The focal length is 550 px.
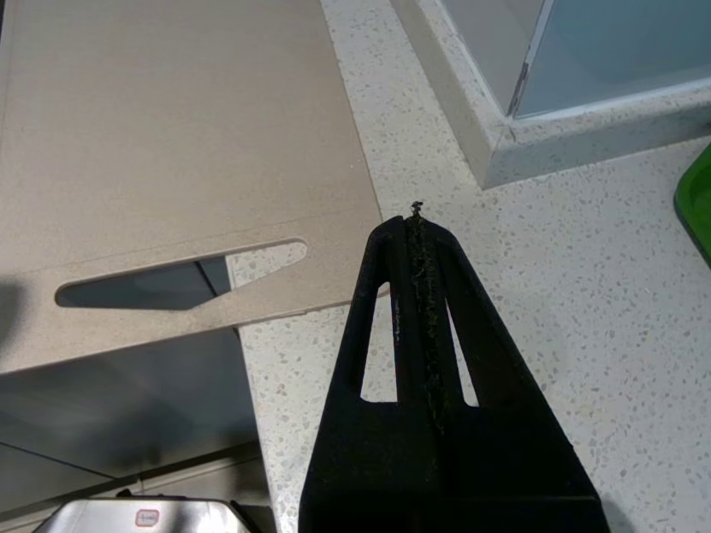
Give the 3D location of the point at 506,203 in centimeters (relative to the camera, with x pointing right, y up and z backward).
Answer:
(9.3, 3.9, -33.8)

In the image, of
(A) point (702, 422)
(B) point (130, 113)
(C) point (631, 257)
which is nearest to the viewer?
(A) point (702, 422)

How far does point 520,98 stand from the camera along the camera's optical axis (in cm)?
30.5

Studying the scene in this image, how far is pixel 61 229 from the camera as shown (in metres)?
0.334

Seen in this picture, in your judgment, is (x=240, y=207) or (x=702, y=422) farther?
(x=240, y=207)

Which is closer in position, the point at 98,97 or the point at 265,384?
the point at 265,384

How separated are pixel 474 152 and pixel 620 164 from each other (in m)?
0.098

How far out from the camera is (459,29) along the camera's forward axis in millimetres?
348

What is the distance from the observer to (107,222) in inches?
13.22

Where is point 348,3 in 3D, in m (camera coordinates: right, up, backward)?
(-0.005, 0.207, -0.427)

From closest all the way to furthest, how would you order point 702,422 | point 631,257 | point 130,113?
1. point 702,422
2. point 631,257
3. point 130,113

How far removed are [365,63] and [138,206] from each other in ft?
0.617

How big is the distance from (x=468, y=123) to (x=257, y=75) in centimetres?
15.6

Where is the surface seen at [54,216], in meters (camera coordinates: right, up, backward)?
(-0.186, 0.031, -0.338)

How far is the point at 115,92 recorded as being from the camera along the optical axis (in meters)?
0.384

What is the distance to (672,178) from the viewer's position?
0.342 meters

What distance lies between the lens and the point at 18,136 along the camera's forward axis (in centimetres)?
36.8

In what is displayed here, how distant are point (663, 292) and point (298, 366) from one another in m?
0.207

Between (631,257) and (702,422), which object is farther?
(631,257)

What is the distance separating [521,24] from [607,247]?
0.136 metres

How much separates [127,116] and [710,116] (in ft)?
1.244

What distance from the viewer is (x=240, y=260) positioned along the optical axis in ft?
1.074

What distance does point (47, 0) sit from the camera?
0.435 m
